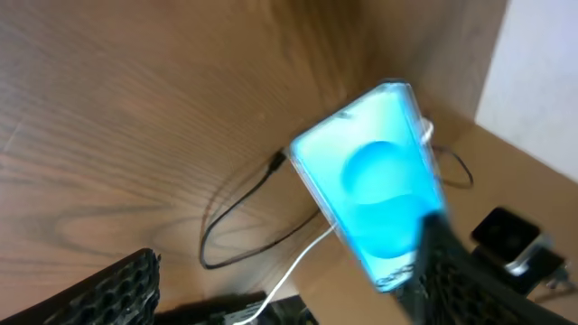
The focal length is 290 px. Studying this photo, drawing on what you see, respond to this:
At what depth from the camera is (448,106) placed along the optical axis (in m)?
0.661

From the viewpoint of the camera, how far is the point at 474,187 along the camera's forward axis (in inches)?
34.84

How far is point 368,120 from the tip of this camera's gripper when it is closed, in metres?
0.096

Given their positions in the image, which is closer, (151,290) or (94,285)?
(94,285)

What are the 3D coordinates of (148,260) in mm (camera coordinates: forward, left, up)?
(92, 45, -31)

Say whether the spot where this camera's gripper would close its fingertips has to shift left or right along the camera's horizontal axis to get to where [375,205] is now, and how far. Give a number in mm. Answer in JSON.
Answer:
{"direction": "right", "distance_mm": 53}

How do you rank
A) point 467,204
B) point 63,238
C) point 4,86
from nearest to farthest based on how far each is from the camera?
point 4,86, point 63,238, point 467,204

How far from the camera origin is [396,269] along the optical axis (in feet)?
0.686

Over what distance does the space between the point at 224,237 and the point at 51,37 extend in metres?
0.310

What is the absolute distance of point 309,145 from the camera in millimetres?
157

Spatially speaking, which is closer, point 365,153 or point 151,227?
point 365,153

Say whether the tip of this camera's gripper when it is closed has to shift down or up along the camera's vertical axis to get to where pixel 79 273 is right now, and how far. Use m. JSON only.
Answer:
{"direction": "down", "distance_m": 0.072}

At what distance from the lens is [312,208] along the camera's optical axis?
54.5 centimetres

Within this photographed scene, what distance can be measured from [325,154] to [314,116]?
194mm

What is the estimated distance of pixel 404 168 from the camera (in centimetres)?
17.7

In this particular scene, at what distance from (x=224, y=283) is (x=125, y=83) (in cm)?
42.5

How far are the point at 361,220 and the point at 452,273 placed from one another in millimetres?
107

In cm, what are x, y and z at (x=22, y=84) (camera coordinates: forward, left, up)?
(15.4, 14.3, 4.2)

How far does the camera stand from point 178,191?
0.940 ft

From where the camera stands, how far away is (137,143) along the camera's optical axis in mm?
222

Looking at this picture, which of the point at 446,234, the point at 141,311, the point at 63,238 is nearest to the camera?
the point at 141,311

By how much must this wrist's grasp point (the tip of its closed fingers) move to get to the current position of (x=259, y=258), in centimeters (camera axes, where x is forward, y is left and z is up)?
(45.2, 5.9, -14.5)

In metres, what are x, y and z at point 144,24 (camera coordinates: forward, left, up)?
(0.172, 0.087, 0.082)

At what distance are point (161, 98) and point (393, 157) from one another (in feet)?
0.537

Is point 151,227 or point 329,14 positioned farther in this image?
point 151,227

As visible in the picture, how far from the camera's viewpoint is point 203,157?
10.92 inches

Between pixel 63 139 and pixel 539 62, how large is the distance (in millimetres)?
746
